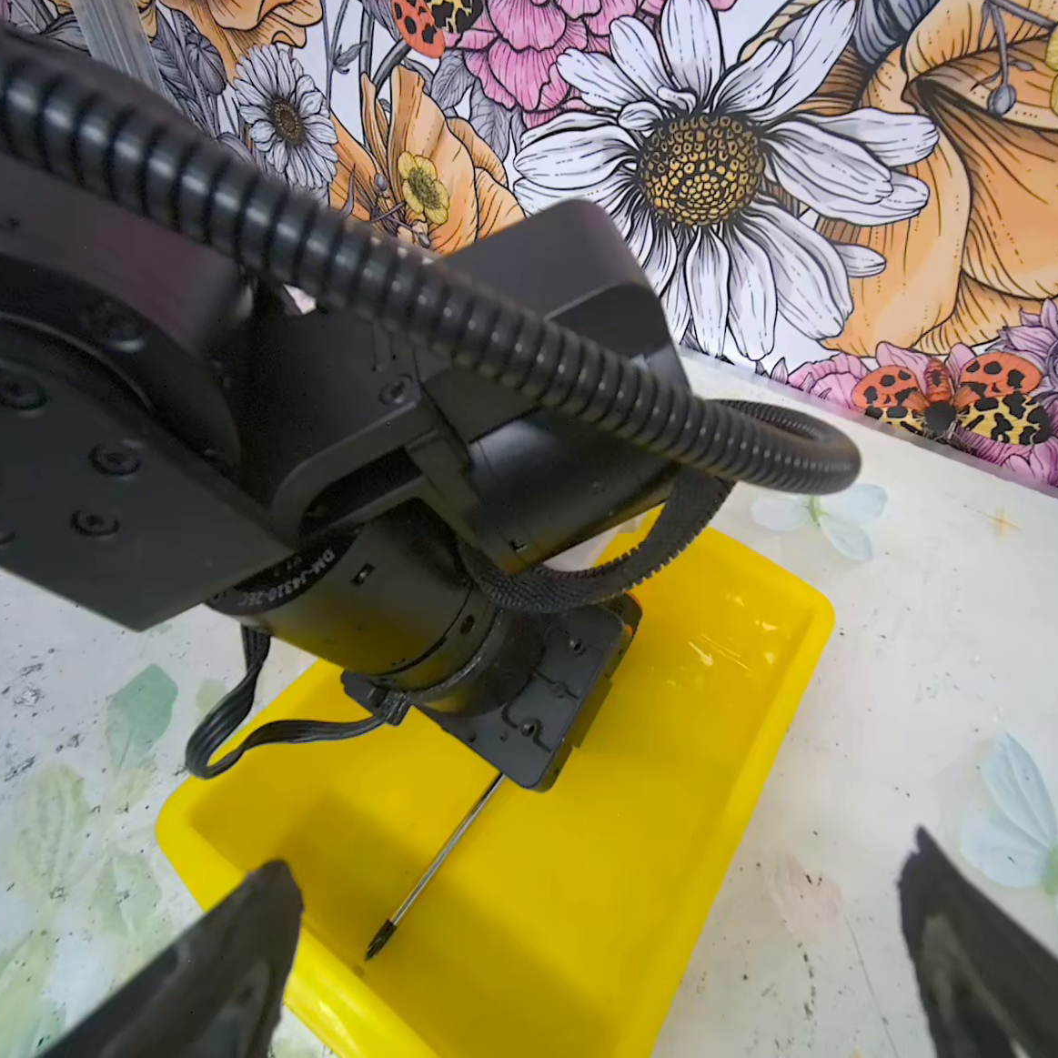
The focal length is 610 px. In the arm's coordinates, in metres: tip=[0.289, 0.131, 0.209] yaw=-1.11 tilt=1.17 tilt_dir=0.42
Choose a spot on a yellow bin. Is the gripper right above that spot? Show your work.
Yellow bin: pixel (536, 957)
Spot straight below the gripper: (545, 1016)
Offset right in the picture ~ -0.005 m
Offset up in the picture ~ 0.019 m
Picture right, in the arm's axes = (cos(yaw), sin(yaw)) = (cos(-1.11), sin(-1.11)) = (0.445, -0.896)
Picture up, in the arm's axes = (-sin(yaw), cos(yaw)) = (0.896, 0.445)
Move = offset right * picture right + offset up * picture up = -0.005 * (0.445, -0.896) + 0.019 * (0.896, 0.445) = (0.015, 0.013) m
Goal = tip + move = (0.289, 0.131) + (0.015, 0.013) = (0.304, 0.144) m
Length of the move = sqrt(0.015**2 + 0.013**2) = 0.01985 m
Lined up (within 0.02 m)? 0.01985 < 0.02, so yes
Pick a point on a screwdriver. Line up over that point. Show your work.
Screwdriver: pixel (384, 934)
Spot straight below the gripper: (545, 1016)
Offset right in the picture ~ -0.069 m
Offset up in the picture ~ 0.027 m
Picture right, in the arm's axes = (cos(yaw), sin(yaw)) = (cos(-1.11), sin(-1.11)) = (0.445, -0.896)
Picture up, in the arm's axes = (-sin(yaw), cos(yaw)) = (0.896, 0.445)
Move = offset right * picture right + offset up * picture up = -0.069 * (0.445, -0.896) + 0.027 * (0.896, 0.445) = (-0.007, 0.074) m
Goal = tip + move = (0.289, 0.131) + (-0.007, 0.074) = (0.282, 0.205) m
Length of the move = sqrt((-0.007)**2 + 0.074**2) = 0.074 m
Lined up to begin with (within 0.02 m)? 0.074 >= 0.02, so no
